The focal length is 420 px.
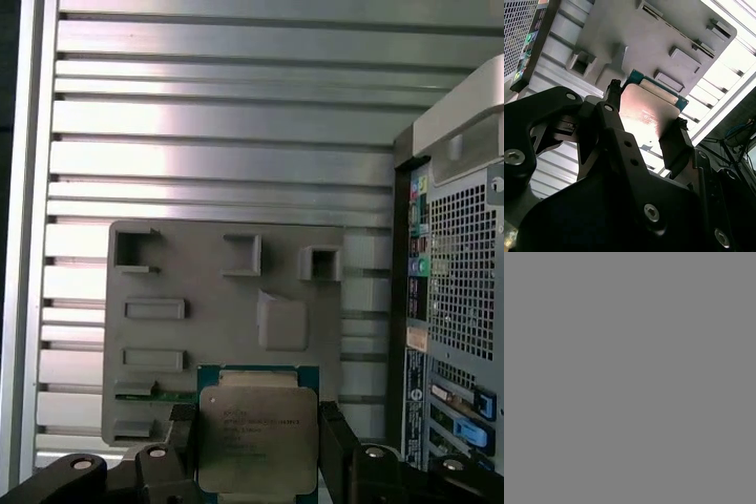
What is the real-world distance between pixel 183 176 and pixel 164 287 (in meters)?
0.11

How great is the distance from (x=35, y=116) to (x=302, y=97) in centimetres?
26.1

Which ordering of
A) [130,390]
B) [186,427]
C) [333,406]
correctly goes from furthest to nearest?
[130,390] > [333,406] > [186,427]

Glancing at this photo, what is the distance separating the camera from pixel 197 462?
0.15 metres

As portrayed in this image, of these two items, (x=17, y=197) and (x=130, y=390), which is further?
(x=17, y=197)

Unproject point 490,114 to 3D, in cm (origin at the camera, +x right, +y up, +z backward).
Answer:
(14.1, 8.1, -25.2)

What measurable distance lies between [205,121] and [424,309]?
0.26 metres

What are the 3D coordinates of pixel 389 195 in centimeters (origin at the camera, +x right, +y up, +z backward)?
(13.0, 5.4, -40.4)

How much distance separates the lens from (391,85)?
0.41 meters

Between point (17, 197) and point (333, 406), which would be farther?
point (17, 197)

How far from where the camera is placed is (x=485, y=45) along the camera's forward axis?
415mm

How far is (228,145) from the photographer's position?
0.40 m

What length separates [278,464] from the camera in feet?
0.48

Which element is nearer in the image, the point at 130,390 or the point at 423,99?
the point at 130,390

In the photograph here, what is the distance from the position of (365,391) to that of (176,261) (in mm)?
215

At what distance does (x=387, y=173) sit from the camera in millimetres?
405

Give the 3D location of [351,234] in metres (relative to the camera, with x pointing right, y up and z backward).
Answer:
(0.094, 0.016, -0.402)

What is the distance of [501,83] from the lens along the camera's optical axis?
240 mm

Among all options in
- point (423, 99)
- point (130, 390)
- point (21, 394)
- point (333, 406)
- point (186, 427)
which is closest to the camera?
point (186, 427)

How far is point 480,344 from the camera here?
0.891 ft

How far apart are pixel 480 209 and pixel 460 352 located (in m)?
0.10

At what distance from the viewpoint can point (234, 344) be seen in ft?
1.26

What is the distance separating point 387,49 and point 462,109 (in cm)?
17.3
